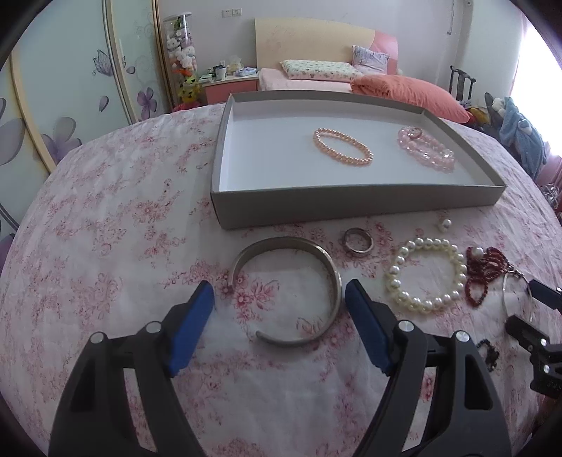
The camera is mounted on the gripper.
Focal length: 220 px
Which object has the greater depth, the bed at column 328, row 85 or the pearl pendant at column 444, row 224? bed
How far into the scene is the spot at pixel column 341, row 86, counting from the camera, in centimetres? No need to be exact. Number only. 131
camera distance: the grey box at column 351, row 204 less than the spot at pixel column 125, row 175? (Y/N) Y
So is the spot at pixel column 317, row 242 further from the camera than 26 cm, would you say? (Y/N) N
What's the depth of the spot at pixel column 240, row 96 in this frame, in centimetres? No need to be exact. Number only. 25
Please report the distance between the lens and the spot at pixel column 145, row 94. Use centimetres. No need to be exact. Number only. 117
